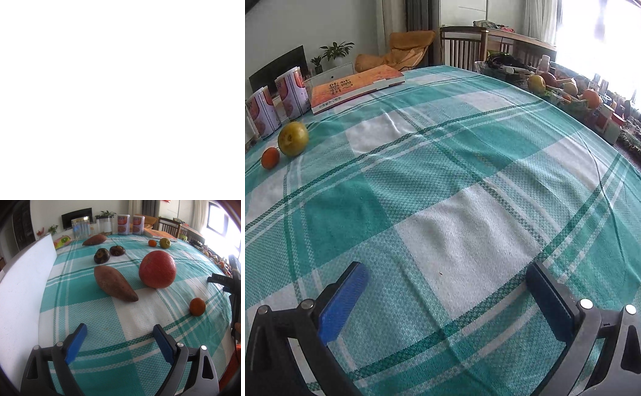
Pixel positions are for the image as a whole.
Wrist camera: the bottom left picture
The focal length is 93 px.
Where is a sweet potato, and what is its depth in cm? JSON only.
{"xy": [114, 282], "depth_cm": 12.8}
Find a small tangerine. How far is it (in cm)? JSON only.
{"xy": [197, 306], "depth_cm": 11.2}
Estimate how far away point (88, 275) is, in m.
0.18
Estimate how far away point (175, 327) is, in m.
0.11
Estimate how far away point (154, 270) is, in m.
0.12
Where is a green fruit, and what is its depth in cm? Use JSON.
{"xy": [164, 242], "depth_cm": 28.2}
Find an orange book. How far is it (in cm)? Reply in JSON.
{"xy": [159, 234], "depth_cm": 40.6}
